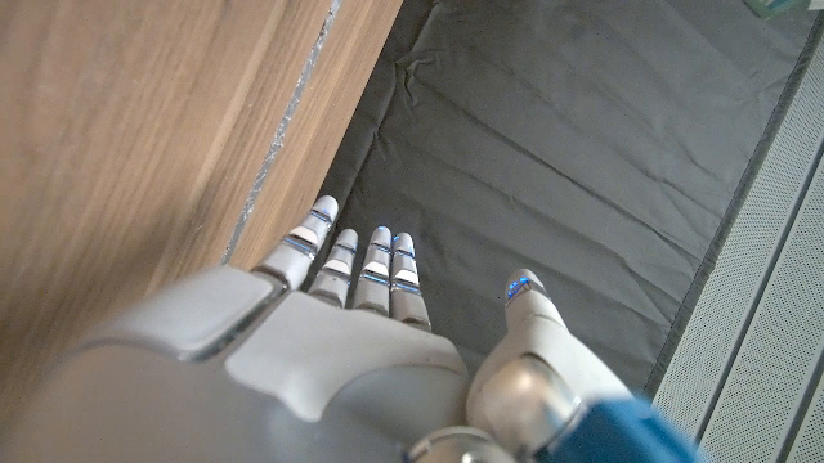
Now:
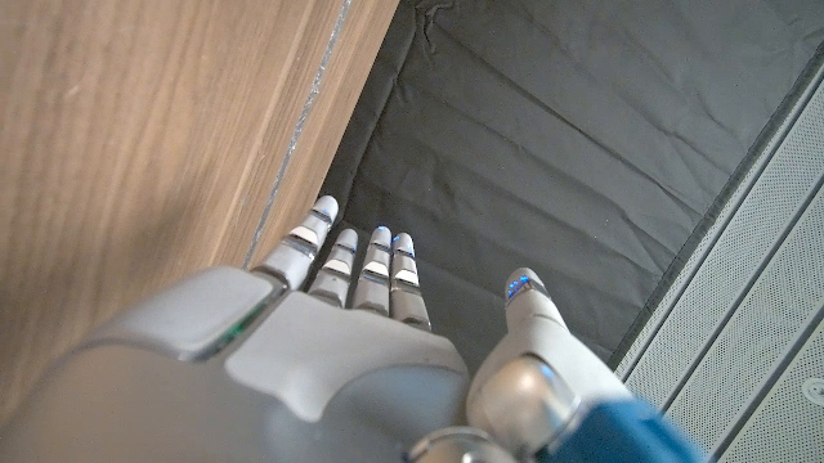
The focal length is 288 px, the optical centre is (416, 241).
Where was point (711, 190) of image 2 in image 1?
[705, 235]
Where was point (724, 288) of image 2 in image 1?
[721, 330]
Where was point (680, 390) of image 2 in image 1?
[697, 447]
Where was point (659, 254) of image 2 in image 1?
[665, 303]
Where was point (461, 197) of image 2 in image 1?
[452, 253]
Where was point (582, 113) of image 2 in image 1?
[570, 162]
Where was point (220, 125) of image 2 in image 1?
[105, 196]
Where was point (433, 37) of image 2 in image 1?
[414, 91]
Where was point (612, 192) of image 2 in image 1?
[609, 240]
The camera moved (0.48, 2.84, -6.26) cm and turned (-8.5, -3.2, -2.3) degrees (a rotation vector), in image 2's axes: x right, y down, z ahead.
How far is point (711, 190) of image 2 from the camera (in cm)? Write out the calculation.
In image 1: (705, 235)
Lens distortion: small
Corrected for the turn = (705, 235) rotated by (8.5, 3.2, 2.3) degrees = (744, 203)
Shift in x = 744 - 711 = 33 px
Pixels from centre = 744 - 416 = 328 px
Depth = (focal length × move right - pixels from centre × move ahead) / shift = (288 × 0.48 - 328 × (-6.26)) / 33 = (138.24 - (-2053.28)) / 33 = 2191.52 / 33 = 66.4 cm
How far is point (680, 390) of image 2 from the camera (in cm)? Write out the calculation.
In image 1: (697, 447)
Lens distortion: small, but non-square pixels can throw off triangulation
Depth ≈ 113.9 cm
